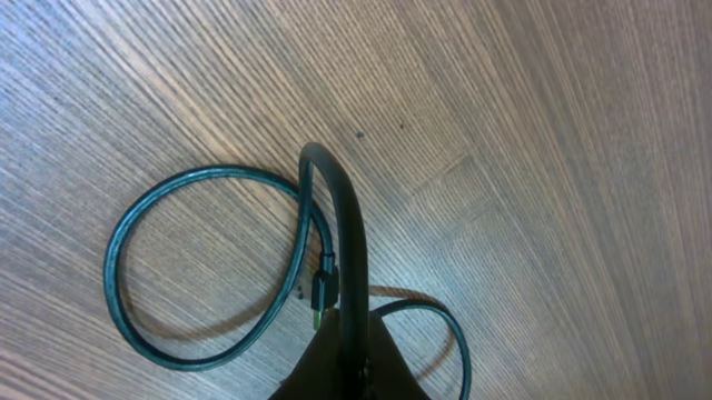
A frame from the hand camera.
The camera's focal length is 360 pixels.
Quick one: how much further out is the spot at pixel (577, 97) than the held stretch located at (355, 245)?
roughly 12.2 cm

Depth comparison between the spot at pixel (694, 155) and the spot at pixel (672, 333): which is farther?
the spot at pixel (672, 333)

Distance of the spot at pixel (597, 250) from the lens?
roughly 25.0 cm

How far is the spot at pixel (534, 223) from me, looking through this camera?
roughly 22.1 cm

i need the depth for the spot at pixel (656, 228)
roughly 26.1 cm

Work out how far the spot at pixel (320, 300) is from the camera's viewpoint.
roughly 17.9 cm

